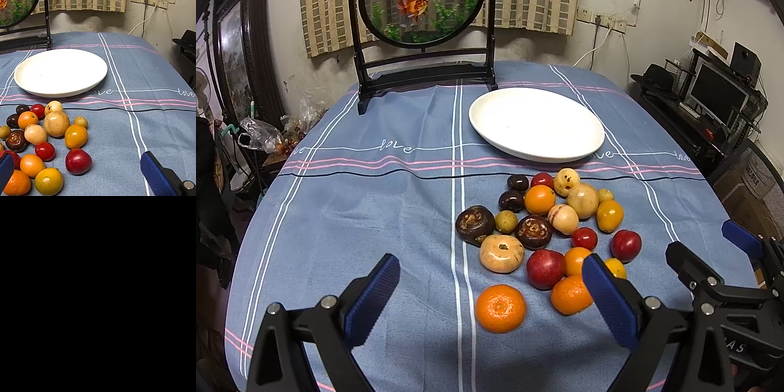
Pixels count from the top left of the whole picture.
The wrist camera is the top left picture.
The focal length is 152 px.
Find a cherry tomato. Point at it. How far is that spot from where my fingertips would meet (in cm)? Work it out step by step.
Where the fingertips would meet: pixel (79, 151), depth: about 12.9 cm
Cherry tomato: pixel (45, 150), depth: about 22.4 cm
Forward = object depth - fingertip depth = 22.4 - 12.9 = 9.5 cm
Right of the fingertips: about -5.2 cm
Down from the fingertips: about 2.7 cm
Total distance = sqrt(forward^2 + right^2 + down^2) = sqrt(9.5^2 + (-5.2)^2 + 2.7^2) = 11.2 cm
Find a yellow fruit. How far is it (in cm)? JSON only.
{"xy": [49, 181], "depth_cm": 17.9}
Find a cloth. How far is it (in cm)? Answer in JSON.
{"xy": [166, 126], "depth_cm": 27.0}
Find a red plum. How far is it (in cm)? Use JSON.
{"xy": [78, 161], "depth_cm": 20.2}
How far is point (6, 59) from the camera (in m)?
0.53
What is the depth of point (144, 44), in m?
0.60
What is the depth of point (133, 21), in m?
1.03
